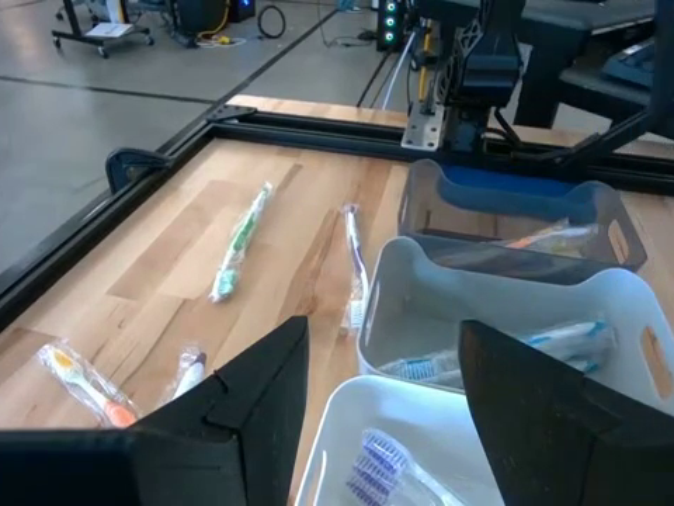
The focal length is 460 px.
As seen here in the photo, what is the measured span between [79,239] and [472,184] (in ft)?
1.487

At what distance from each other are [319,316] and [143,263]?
0.190 metres

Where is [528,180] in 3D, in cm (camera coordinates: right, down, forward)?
(25.1, -9.4, 59.1)

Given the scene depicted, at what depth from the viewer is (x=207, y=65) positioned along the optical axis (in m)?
3.671

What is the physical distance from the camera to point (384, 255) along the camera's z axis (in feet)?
1.152

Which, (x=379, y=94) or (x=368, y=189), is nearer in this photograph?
(x=368, y=189)

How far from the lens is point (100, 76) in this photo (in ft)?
11.209

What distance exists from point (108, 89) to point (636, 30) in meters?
3.313

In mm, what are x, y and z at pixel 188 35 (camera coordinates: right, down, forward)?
(-1318, -1930, 4061)

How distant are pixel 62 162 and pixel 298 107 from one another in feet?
7.090

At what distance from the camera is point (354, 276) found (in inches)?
17.44

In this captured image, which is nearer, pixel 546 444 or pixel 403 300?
pixel 546 444

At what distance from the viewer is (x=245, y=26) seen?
450.8 centimetres

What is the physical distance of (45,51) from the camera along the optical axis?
3.846 m

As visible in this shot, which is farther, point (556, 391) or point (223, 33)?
point (223, 33)

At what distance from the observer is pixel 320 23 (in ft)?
14.959

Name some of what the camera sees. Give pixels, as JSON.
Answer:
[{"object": "clear tray", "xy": [523, 232]}]

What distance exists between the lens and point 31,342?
0.372 metres
